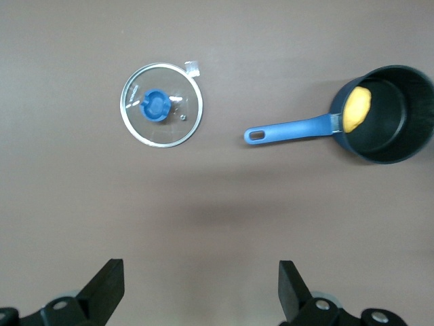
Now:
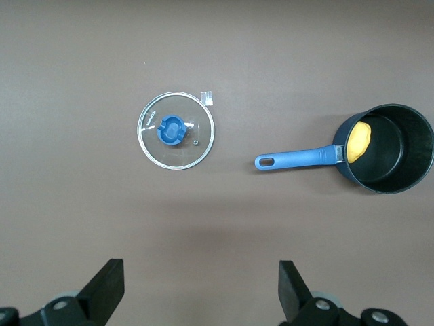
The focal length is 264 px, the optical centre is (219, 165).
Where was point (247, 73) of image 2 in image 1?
[234, 38]
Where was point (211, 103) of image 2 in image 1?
[197, 74]
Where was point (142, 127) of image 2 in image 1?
[126, 103]
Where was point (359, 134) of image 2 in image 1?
[357, 100]
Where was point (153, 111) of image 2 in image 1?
[136, 85]
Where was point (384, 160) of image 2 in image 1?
[384, 128]
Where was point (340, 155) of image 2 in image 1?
[335, 124]
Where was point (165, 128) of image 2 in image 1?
[148, 103]
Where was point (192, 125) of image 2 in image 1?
[179, 99]
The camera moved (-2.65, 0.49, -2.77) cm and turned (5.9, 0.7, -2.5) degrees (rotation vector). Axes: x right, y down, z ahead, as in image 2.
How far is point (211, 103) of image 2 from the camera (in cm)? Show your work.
Same point in image 1: (197, 74)
Lens distortion: small
Without the rotation = (197, 74) rotated by (-5.9, -0.7, 2.5) degrees = (198, 102)
Parallax in x = 198 - 211 = -13 px
Pixels from centre = 198 - 219 = -21 px
Depth = (focal length × move right - pixels from centre × move ahead) / parallax = (264 × (-2.65) - (-21) × (-2.77)) / (-13) = (-699.6 - 58.17) / (-13) = -757.77 / (-13) = 58.3 cm
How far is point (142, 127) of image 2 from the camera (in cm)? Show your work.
Same point in image 1: (126, 103)
Lens distortion: small
Without the rotation = (126, 103) rotated by (-5.9, -0.7, 2.5) degrees = (126, 127)
Parallax in x = 126 - 142 = -16 px
Pixels from centre = 126 - 219 = -93 px
Depth = (focal length × move right - pixels from centre × move ahead) / parallax = (264 × (-2.65) - (-93) × (-2.77)) / (-16) = (-699.6 - 257.61) / (-16) = -957.21 / (-16) = 59.8 cm
